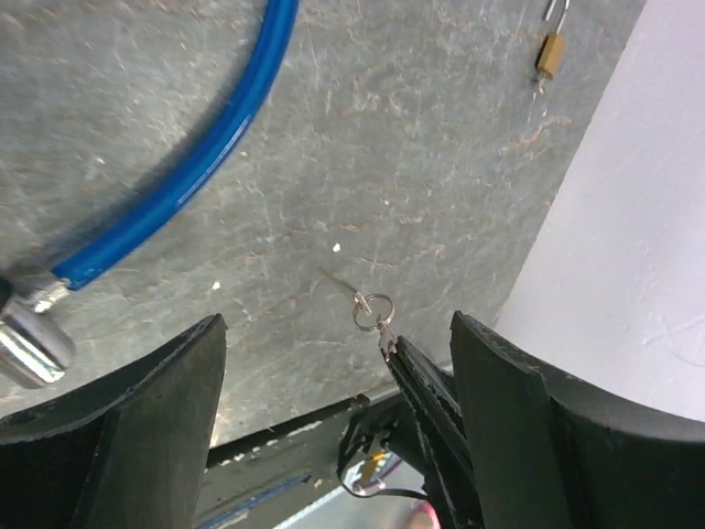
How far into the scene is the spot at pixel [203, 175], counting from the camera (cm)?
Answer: Roughly 21.0 cm.
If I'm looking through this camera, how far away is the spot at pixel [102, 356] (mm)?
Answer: The spot at pixel [102, 356] sits about 223 mm away.
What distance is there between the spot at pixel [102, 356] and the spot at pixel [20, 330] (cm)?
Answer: The distance is about 6.2 cm.
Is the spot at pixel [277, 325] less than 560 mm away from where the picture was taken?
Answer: yes
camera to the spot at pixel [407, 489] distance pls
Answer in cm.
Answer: The camera is 65.8 cm from the spot at pixel [407, 489].
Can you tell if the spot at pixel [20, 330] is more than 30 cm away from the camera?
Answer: no
